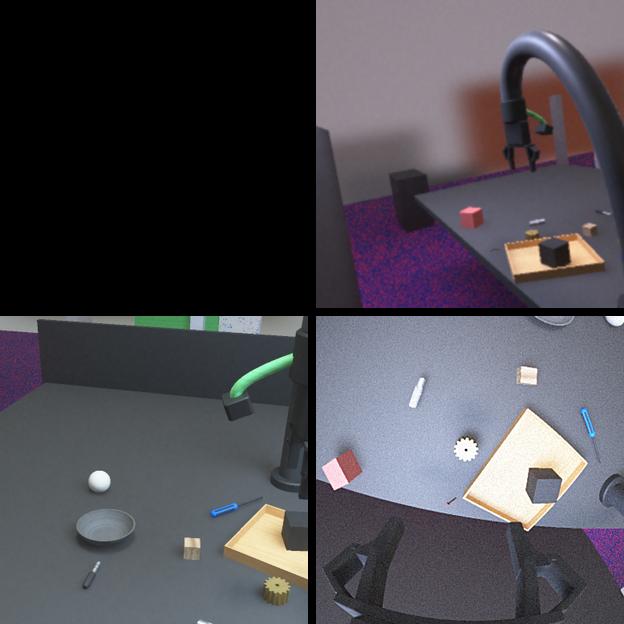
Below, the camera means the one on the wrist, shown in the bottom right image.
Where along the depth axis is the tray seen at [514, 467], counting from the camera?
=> Around 30.6 cm.
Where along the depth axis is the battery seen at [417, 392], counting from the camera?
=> Around 24.4 cm.
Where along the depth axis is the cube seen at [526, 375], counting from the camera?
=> Around 22.1 cm.
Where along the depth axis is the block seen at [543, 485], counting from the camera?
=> Around 26.6 cm.
